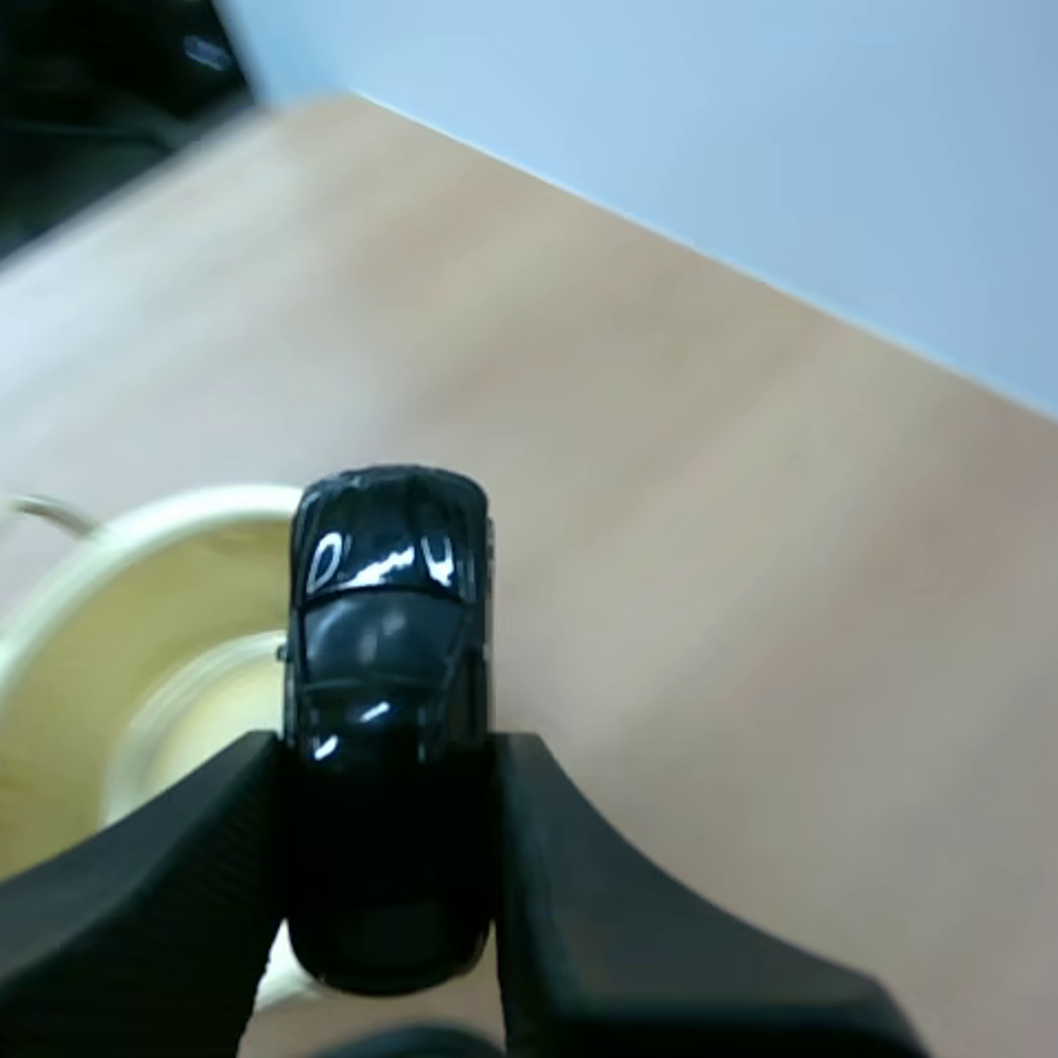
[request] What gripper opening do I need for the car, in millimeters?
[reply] 28 mm
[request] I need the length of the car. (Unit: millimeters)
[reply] 71 mm
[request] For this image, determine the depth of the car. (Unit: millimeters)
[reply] 115 mm
